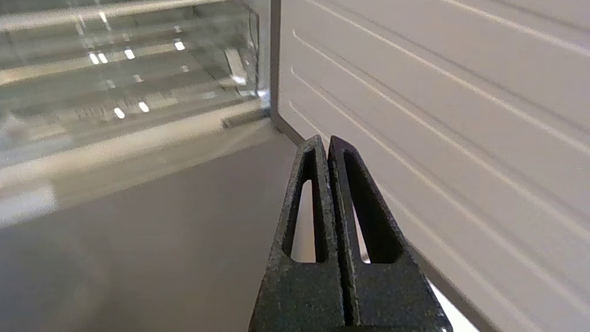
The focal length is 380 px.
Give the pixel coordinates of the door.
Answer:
[473, 123]

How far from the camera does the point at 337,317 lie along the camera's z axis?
0.231 feet

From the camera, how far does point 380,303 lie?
72 millimetres

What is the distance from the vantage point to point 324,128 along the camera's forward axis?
533 millimetres

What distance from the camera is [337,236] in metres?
0.091

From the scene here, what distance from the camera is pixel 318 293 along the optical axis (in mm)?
76

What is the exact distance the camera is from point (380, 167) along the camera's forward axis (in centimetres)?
45.3

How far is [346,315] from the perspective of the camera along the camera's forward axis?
7.2 centimetres

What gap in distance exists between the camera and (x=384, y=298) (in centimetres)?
7.3
